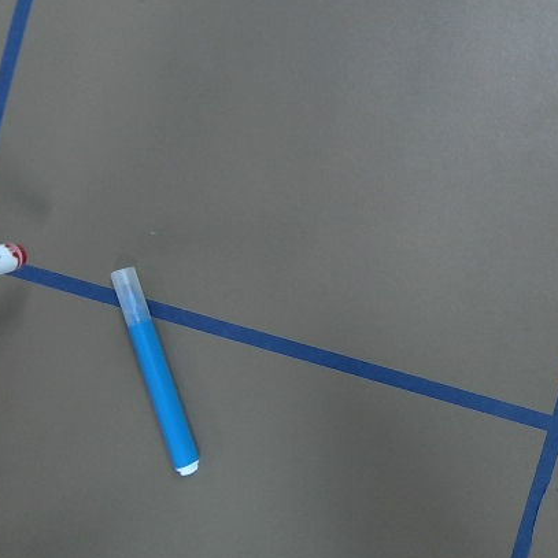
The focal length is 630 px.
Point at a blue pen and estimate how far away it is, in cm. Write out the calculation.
Pixel: (125, 279)
Edge pixels: (122, 268), (190, 474)
Apparent size = √((190 - 122)² + (474 - 268)²) = 217 px
Physical size ≈ 13.4 cm
Distance from the camera = focal length × physical size / apparent size = 630 × 13.4 / 217 = 38.9 cm
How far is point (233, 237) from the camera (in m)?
0.401
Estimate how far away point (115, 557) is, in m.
0.403
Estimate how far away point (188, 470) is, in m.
0.391
